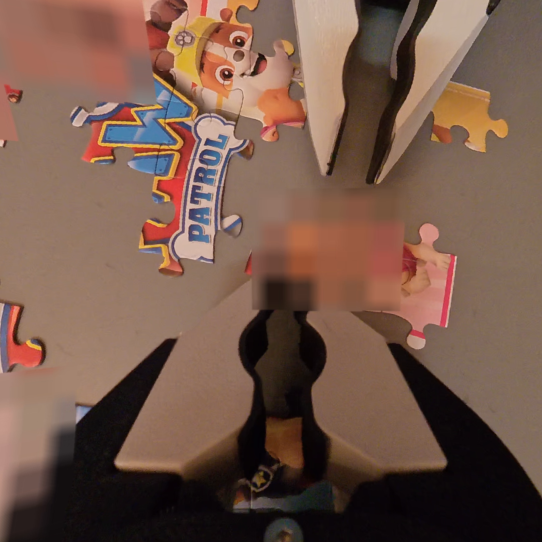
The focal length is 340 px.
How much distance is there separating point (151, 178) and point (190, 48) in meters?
0.075

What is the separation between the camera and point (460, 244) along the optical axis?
0.557ft

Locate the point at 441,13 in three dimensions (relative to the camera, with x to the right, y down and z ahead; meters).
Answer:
(0.059, -0.087, 0.125)

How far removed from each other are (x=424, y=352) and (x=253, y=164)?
0.123 meters

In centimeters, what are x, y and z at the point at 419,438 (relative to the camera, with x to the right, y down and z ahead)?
(3.1, 3.5, 6.4)

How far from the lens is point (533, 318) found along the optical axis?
0.161 meters

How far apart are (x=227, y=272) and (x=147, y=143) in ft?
0.239

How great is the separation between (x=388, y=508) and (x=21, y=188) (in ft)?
0.602

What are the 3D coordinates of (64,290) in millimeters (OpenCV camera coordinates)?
(-87, 10, 148)

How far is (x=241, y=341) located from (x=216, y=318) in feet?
0.048

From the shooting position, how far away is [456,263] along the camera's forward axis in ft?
0.547

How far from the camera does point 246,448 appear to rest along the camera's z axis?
2.61 inches

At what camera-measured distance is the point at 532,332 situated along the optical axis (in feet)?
0.521

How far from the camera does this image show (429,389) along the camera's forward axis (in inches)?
2.98

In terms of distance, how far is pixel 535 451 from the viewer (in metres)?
0.141

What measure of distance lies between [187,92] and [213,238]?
7.7 centimetres

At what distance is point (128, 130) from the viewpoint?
17.2 centimetres

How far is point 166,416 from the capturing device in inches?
2.81
